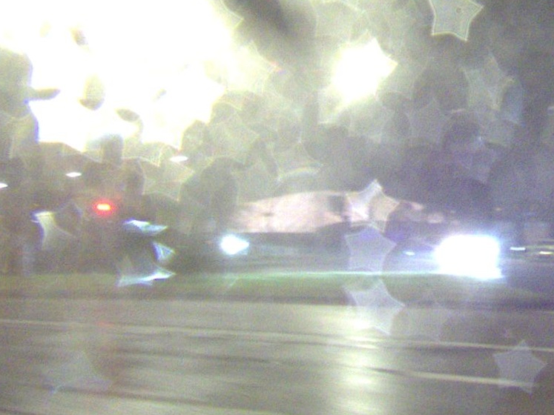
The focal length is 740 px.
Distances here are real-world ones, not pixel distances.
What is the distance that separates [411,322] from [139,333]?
4106mm

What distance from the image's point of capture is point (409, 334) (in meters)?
10.3

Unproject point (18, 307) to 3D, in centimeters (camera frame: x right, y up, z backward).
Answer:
(-478, -186, -1527)

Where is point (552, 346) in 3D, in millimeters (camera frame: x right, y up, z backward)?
(3445, -1708, -8836)

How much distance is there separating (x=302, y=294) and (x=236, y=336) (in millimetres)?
4540

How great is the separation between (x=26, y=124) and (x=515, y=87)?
42.7 feet

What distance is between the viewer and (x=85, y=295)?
1729 cm

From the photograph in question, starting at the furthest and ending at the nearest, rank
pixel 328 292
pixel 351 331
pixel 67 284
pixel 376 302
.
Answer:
1. pixel 67 284
2. pixel 328 292
3. pixel 376 302
4. pixel 351 331

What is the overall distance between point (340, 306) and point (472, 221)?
5685 cm

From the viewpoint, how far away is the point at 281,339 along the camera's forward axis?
34.6 ft

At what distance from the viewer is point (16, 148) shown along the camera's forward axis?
2117cm

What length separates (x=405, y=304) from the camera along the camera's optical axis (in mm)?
14059

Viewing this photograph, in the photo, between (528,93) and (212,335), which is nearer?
(212,335)

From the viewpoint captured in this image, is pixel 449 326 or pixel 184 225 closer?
pixel 449 326

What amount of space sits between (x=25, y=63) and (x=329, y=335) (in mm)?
13910

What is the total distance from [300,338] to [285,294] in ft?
16.8

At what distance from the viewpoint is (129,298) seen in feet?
55.0

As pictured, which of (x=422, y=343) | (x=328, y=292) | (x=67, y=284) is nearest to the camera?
(x=422, y=343)

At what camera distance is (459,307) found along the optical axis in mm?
13437

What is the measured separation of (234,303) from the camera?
15.1m

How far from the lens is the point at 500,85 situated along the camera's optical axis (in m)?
14.3

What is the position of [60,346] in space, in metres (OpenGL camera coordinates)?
(-2.78, -1.81, -10.51)

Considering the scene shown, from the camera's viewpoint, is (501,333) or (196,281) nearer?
(501,333)
